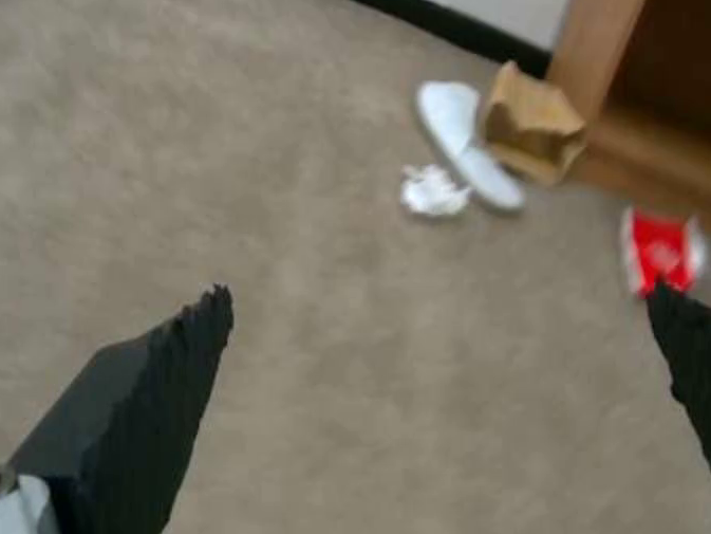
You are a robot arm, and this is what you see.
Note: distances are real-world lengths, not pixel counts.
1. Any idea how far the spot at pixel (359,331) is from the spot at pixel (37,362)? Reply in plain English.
Roughly 0.278 m in a straight line.
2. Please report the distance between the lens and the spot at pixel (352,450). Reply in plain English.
Depth: 0.440 m.
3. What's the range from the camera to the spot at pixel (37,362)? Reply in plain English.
Depth: 0.433 m.
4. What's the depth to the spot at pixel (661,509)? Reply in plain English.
It's about 0.469 m away.
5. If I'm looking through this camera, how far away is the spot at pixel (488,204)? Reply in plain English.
Approximately 0.727 m.
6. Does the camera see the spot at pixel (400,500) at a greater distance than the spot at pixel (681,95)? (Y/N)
N
